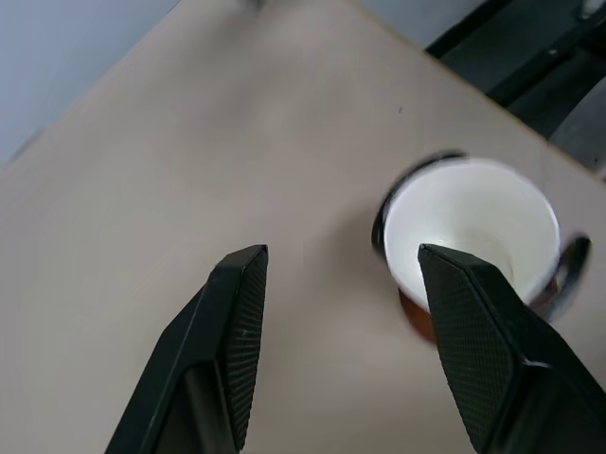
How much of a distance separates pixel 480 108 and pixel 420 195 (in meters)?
0.160

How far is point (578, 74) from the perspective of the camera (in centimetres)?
93.2

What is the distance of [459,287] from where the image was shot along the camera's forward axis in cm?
7.7

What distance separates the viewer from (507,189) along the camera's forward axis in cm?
20.5

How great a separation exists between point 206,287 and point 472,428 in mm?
59

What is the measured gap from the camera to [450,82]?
1.113ft

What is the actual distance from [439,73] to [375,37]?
0.288 ft

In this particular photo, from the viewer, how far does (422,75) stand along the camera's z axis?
0.353 metres

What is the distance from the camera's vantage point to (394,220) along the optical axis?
21.3 centimetres

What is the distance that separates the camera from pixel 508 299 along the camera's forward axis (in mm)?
68

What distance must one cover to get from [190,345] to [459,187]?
193 mm

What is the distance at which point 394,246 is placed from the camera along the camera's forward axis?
21.4 centimetres

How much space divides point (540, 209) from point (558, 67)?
3.258 ft

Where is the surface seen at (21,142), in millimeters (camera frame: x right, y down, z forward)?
(-481, -148, 629)

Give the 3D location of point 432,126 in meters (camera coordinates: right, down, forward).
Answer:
(0.115, -0.092, 0.332)

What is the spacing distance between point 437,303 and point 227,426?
5.6 centimetres

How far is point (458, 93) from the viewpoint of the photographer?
33.3 cm

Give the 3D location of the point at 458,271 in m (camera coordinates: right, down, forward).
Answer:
(0.033, 0.009, 0.078)
